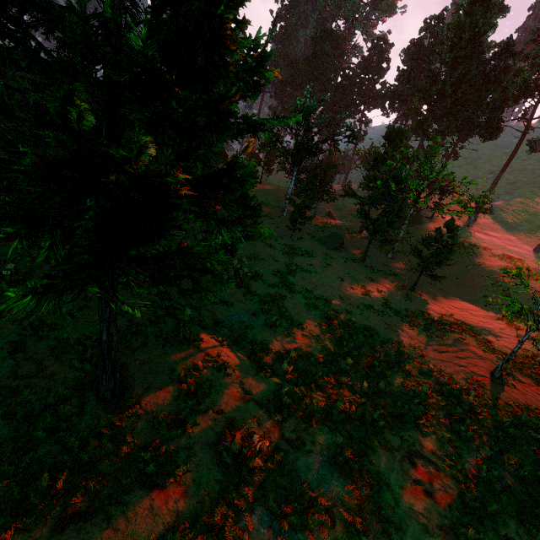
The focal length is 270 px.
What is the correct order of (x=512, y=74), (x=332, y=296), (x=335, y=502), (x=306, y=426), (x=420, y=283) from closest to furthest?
(x=335, y=502), (x=306, y=426), (x=332, y=296), (x=420, y=283), (x=512, y=74)

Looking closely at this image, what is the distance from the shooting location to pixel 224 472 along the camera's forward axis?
5816 mm

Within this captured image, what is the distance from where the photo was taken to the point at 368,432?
7.62m

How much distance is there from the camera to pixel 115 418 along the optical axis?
611cm

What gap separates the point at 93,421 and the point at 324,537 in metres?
5.37

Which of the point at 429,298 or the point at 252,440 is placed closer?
the point at 252,440

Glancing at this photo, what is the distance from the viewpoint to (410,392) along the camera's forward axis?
1024 centimetres

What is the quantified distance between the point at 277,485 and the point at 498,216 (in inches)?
2288

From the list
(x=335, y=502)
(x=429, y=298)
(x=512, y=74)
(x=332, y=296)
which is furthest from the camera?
(x=512, y=74)

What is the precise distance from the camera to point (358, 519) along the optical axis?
5605 mm

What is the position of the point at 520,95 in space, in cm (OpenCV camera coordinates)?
(3263, -2273, 3522)

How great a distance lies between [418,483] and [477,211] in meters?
43.5

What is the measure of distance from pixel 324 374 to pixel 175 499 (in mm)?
6438

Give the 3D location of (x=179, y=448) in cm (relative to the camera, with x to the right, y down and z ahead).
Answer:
(-200, 393, 594)

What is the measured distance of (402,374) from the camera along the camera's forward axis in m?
11.8

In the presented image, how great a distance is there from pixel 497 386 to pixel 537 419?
6.11 ft

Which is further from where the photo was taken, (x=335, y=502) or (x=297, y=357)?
(x=297, y=357)

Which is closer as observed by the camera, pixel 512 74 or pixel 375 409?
pixel 375 409

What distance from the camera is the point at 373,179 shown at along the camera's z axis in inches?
1324

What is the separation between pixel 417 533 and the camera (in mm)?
5754

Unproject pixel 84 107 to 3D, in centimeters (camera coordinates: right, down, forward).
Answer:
(-148, -130, 215)

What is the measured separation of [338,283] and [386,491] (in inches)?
552

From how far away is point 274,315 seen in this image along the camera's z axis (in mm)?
13227
